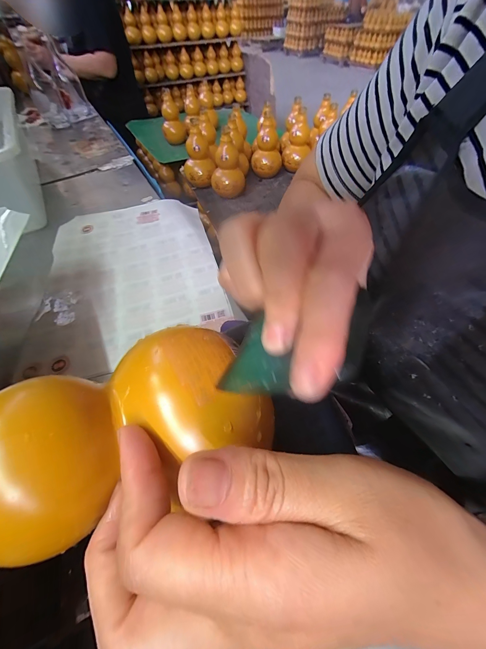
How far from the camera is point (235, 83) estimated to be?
2.048 meters

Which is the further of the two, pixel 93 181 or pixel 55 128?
pixel 55 128

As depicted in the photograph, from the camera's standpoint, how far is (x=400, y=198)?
19.4 cm

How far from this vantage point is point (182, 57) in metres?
1.830

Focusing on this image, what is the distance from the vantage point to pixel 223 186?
2.489 ft

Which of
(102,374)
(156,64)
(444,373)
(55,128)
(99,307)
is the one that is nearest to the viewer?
(444,373)

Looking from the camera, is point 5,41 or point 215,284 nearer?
point 215,284

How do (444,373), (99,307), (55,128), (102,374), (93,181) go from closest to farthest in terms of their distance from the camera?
1. (444,373)
2. (102,374)
3. (99,307)
4. (93,181)
5. (55,128)

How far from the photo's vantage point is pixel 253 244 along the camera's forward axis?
4.22 inches

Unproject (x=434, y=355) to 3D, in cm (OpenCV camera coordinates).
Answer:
(13.3, 2.1, 18.1)

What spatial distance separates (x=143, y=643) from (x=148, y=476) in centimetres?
4.3

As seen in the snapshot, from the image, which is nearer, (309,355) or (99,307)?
(309,355)

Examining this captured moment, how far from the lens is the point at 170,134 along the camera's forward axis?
3.631 ft

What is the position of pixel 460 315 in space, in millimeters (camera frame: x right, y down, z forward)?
(134, -6, 160)

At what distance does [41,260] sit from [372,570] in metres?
0.574

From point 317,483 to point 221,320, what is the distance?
296mm

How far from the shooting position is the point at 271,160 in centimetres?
83.5

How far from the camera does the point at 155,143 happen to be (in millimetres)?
1089

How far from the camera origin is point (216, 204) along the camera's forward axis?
0.784 meters

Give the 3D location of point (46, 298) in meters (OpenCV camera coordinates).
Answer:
(-0.308, -0.041, 0.408)

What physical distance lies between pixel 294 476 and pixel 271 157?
951 millimetres

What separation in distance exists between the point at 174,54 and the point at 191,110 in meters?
1.268

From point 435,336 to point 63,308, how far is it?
1.511 feet
